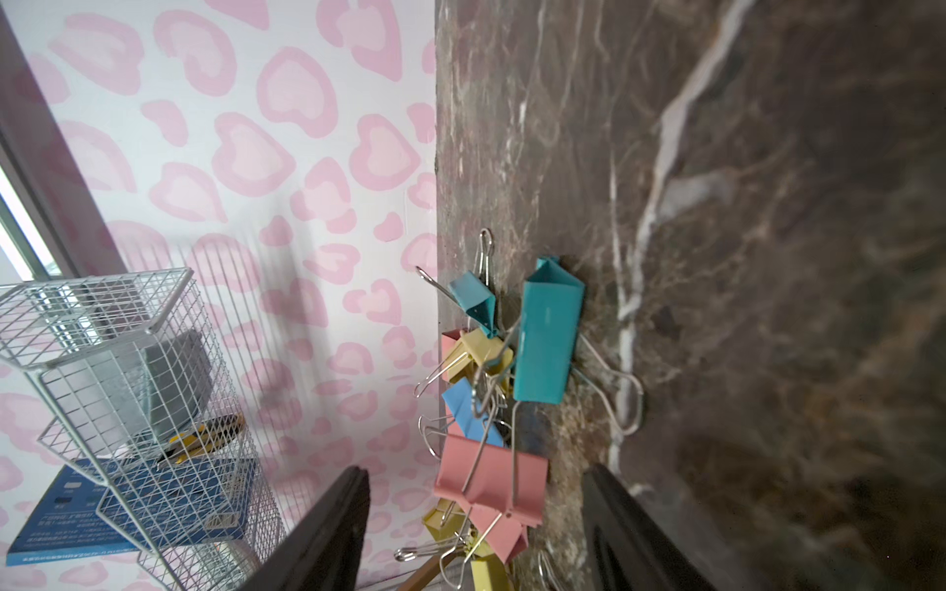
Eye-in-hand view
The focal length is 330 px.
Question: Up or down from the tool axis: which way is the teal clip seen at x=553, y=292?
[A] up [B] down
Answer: [A] up

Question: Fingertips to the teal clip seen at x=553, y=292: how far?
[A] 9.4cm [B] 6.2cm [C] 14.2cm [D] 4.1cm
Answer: [B] 6.2cm

